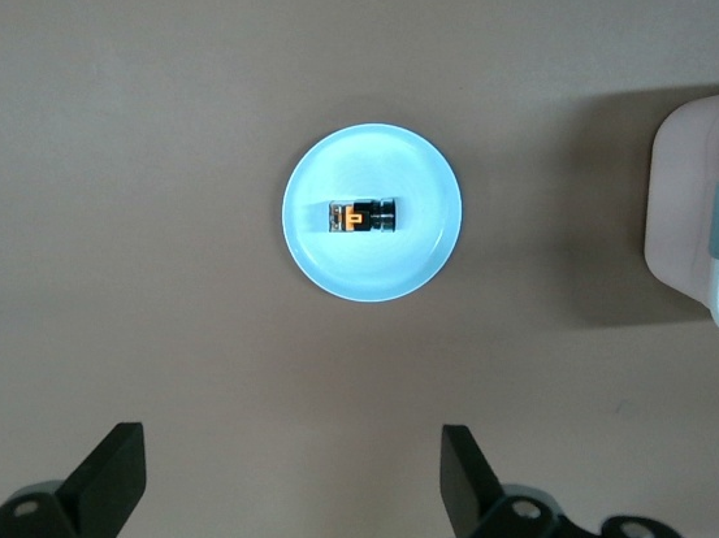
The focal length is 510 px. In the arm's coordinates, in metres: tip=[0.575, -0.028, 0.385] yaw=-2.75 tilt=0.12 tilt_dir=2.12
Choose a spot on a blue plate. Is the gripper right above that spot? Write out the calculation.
Blue plate: pixel (320, 257)
Spot straight below the gripper: (307, 247)
Error right in the picture ≈ 0.013 m
Error up in the picture ≈ -0.012 m
Picture right, in the arm's axes = (cos(yaw), sin(yaw)) = (cos(-2.75), sin(-2.75)) = (-0.924, -0.382)
Picture up, in the arm's axes = (-sin(yaw), cos(yaw)) = (0.382, -0.924)
Move = error right × picture right + error up × picture up = 0.013 × (-0.924, -0.382) + (-0.012) × (0.382, -0.924) = (-0.017, 0.006) m
New position = tip + move = (0.575, -0.028) + (-0.017, 0.006) = (0.558, -0.022) m
Length of the move = √((-0.017)² + 0.006²) = 0.018 m
Lined up (within 0.02 m)? 0.018 < 0.02, so yes
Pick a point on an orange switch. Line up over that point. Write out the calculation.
Orange switch: pixel (363, 216)
Spot straight below the gripper: (307, 247)
Error right in the picture ≈ 0.058 m
Error up in the picture ≈ 0.036 m
Picture right, in the arm's axes = (cos(yaw), sin(yaw)) = (cos(-2.75), sin(-2.75)) = (-0.924, -0.382)
Picture up, in the arm's axes = (-sin(yaw), cos(yaw)) = (0.382, -0.924)
Move = error right × picture right + error up × picture up = 0.058 × (-0.924, -0.382) + 0.036 × (0.382, -0.924) = (-0.040, -0.055) m
New position = tip + move = (0.575, -0.028) + (-0.040, -0.055) = (0.535, -0.083) m
Length of the move = √((-0.040)² + (-0.055)²) = 0.068 m
Lined up before the move (within 0.02 m)? 0.068 ≥ 0.02, so no
